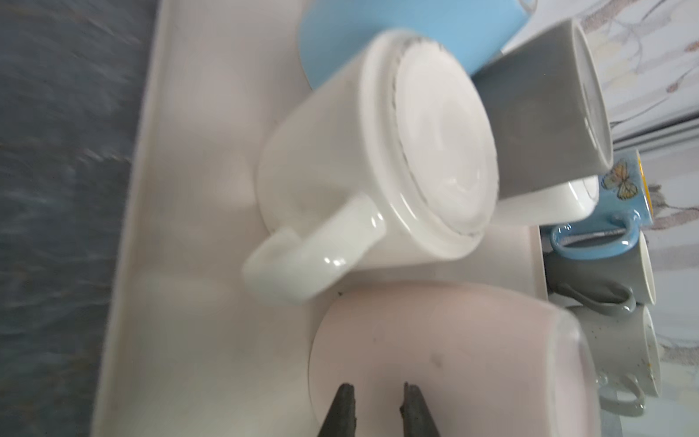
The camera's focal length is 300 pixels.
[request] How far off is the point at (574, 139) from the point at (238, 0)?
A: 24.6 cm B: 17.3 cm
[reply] B: 17.3 cm
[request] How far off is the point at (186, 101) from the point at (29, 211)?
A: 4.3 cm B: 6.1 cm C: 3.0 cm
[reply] B: 6.1 cm
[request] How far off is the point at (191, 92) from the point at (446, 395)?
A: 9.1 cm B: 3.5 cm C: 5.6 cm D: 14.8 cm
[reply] D: 14.8 cm
